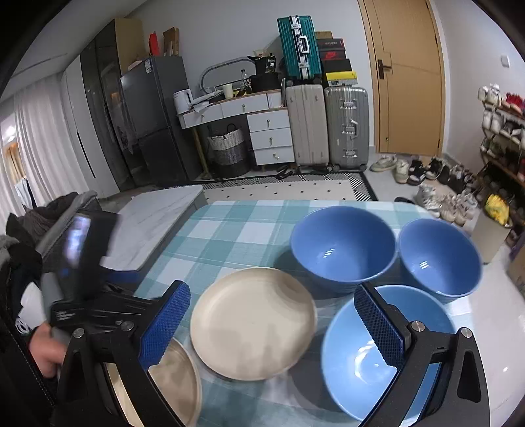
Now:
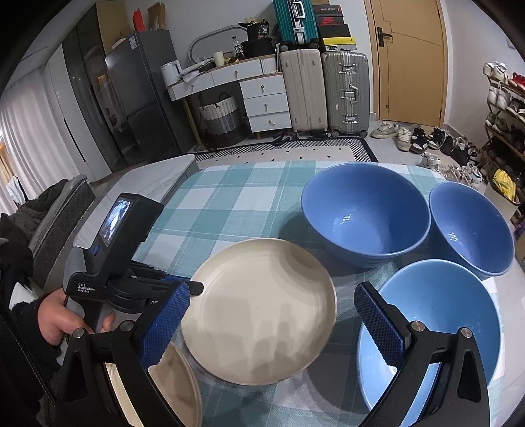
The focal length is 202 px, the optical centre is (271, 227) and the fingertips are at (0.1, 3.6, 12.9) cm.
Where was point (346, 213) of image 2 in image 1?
[328, 248]
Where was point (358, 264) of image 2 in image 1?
[336, 290]
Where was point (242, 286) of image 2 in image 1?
[241, 304]
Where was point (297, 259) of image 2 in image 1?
[286, 285]
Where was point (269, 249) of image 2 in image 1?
[264, 276]
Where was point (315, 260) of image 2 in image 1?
[301, 286]
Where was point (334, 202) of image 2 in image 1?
[320, 239]
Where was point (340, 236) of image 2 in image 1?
[322, 267]
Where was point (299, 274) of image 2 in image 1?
[288, 296]
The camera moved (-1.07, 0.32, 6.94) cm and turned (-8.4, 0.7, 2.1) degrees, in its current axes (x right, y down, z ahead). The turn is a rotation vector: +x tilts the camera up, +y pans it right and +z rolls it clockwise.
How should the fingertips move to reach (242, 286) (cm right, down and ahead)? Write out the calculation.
Match in image 1: (241, 304)
Lens distortion: too large to triangulate
Depth ≈ 26.7 cm
Right of the camera ≈ -3.9 cm
Down from the camera ≈ 8.0 cm
Offset = (right, down, depth) − fingertips = (-3.9, 8.0, 26.7) − (0.1, 3.6, 12.9) = (-4.0, 4.4, 13.8) cm
Is that point where the fingertips would close? no
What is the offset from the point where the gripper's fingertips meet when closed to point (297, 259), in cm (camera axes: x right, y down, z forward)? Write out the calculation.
Match in image 1: (286, 285)
Lens distortion: small
With the camera's turn undone = (286, 285) rotated by (8.4, -0.7, -2.1) degrees = (285, 253)
Disparity in x = 285 − 297 = -12 px
Pixels from centre = 285 − 271 = 14 px
Depth = (focal length × move right − pixels from centre × move ahead) / disparity = (202 × (-1.07) − 14 × 6.94) / (-12) = (-216.14 − 97.16) / (-12) = -313.3 / (-12) = 26.1 cm
Right of the camera = (x − centre x) × depth / focal length = (297 − 271) × 26.1 / 202 = 3.4 cm
Down from the camera = (y − centre y) × depth / focal length = (259 − 227) × 26.1 / 202 = 4.1 cm
Offset = (right, down, depth) − fingertips = (3.4, 4.1, 26.1) − (0.1, 3.6, 12.9) = (3.3, 0.5, 13.2) cm
Is that point where the fingertips would close? no
